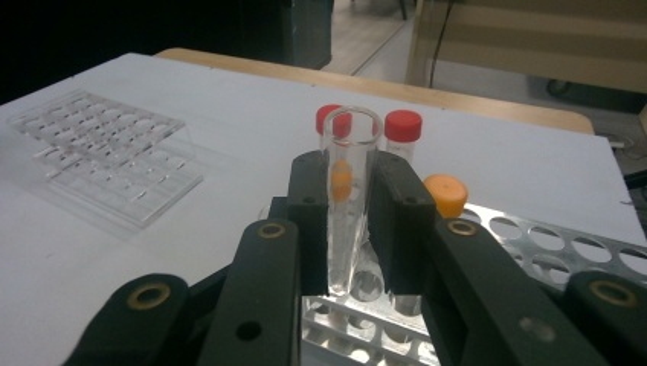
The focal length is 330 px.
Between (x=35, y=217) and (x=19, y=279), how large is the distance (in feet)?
0.250

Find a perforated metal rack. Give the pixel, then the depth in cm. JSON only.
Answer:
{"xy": [551, 246], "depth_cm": 19.6}

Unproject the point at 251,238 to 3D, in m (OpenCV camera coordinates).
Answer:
(-0.016, 0.012, 0.072)

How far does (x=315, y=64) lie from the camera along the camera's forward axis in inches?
79.34

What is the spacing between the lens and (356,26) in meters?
3.051

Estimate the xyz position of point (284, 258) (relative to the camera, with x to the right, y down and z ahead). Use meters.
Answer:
(-0.008, 0.015, 0.067)

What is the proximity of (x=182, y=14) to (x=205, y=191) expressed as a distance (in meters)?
1.129

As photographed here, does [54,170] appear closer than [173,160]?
No

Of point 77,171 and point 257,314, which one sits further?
point 77,171

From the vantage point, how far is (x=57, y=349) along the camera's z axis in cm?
22.3

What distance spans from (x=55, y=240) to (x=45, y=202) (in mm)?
64

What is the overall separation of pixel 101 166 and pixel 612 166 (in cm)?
51.0

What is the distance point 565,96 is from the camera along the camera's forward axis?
193.0cm

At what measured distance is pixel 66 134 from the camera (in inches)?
11.84

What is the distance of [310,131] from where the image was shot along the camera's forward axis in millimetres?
424

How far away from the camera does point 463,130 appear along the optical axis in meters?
0.423

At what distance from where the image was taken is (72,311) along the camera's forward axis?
243mm

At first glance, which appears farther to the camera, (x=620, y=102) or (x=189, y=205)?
(x=620, y=102)
